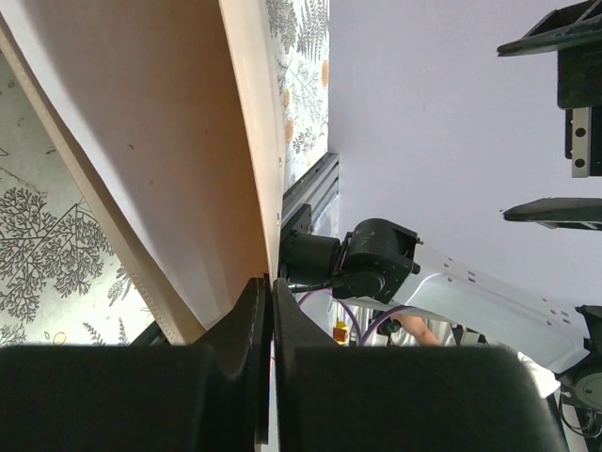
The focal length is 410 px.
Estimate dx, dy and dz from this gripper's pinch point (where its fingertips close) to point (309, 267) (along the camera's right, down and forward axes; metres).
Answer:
(0.021, 0.027, 0.315)

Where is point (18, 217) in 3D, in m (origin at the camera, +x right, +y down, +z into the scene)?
(-0.121, -0.004, 0.165)

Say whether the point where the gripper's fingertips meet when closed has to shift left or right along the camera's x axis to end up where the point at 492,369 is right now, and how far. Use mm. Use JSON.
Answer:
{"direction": "right", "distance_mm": 27}

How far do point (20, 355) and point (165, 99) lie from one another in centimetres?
14.0

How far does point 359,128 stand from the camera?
0.737m

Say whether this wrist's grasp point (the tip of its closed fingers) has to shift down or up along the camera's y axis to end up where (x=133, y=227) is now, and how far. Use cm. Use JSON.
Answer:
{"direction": "up", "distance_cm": 2.0}

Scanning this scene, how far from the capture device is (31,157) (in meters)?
0.168

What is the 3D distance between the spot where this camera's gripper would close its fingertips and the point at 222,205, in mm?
35

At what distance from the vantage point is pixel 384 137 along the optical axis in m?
0.731

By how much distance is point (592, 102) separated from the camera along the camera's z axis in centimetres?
26.2

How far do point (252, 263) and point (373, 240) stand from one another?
1.005ft

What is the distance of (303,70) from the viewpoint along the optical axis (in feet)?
1.679

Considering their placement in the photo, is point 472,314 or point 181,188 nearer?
point 181,188

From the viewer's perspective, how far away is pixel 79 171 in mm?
148

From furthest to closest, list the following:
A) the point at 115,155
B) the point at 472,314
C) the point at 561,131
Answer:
the point at 561,131 → the point at 472,314 → the point at 115,155

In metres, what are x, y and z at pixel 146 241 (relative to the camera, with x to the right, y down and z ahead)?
(-0.061, 0.006, 0.155)

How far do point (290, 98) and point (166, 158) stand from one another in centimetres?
34.7

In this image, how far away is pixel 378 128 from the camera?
72.7 cm

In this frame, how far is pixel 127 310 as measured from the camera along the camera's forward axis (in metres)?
0.240

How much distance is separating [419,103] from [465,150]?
111 millimetres

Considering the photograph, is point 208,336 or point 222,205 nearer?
point 208,336

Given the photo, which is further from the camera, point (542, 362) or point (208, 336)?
point (542, 362)

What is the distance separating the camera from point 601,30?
0.214 metres

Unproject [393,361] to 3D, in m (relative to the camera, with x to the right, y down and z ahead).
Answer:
(0.008, 0.011, 0.034)

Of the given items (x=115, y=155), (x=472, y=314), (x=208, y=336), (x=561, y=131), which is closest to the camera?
(x=208, y=336)

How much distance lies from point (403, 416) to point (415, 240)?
0.453 metres

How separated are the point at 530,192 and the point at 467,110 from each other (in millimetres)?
177
